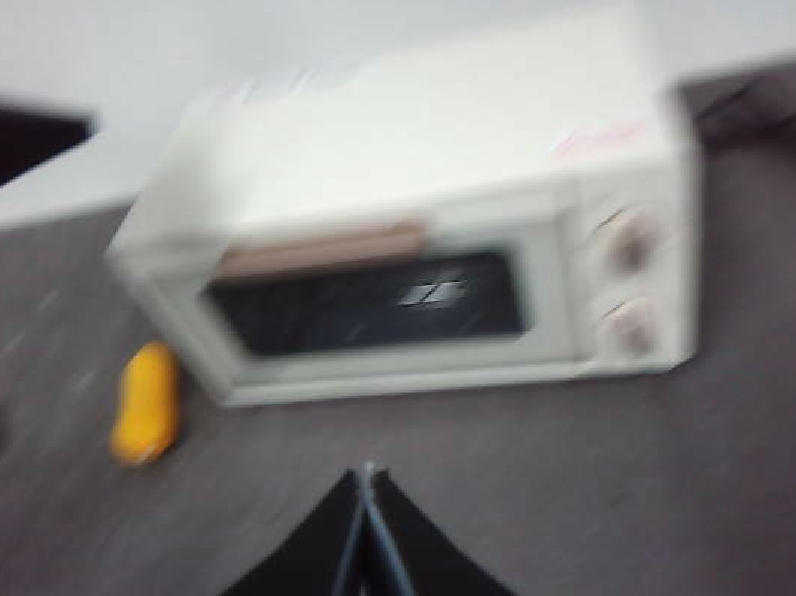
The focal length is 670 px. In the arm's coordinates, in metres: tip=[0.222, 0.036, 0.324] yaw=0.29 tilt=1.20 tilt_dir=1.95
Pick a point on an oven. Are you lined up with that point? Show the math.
Oven: pixel (419, 254)
Where the gripper would land, going straight down: below the picture
Error right in the picture ≈ 0.001 m
Error up in the picture ≈ 0.246 m
Picture right, in the arm's axes = (cos(yaw), sin(yaw)) = (cos(0.29), sin(0.29)) = (0.958, 0.286)
Picture up, in the arm's axes = (-sin(yaw), cos(yaw)) = (-0.286, 0.958)
Move = error right * picture right + error up * picture up = 0.001 * (0.958, 0.286) + 0.246 * (-0.286, 0.958) = (-0.069, 0.236) m
Goal = tip + move = (0.222, 0.036) + (-0.069, 0.236) = (0.153, 0.272) m
Length of the move = sqrt((-0.069)^2 + 0.236^2) = 0.246 m
Lined up (within 0.02 m)? 0.246 >= 0.02, so no
